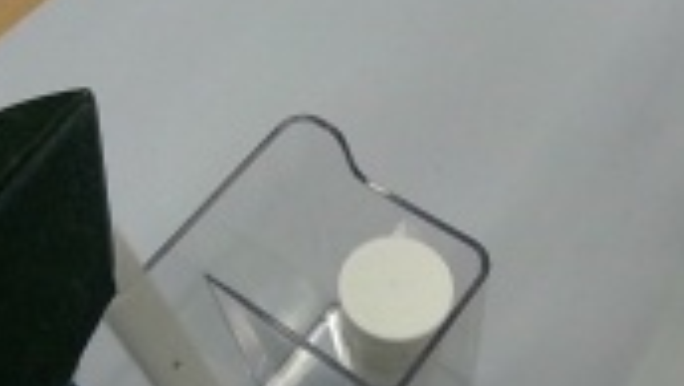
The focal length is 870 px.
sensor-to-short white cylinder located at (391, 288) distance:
205 mm.
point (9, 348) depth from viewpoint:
80 mm.
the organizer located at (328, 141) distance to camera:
219 mm.
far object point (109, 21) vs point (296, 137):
Point (109, 21).
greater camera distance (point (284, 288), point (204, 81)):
Point (204, 81).
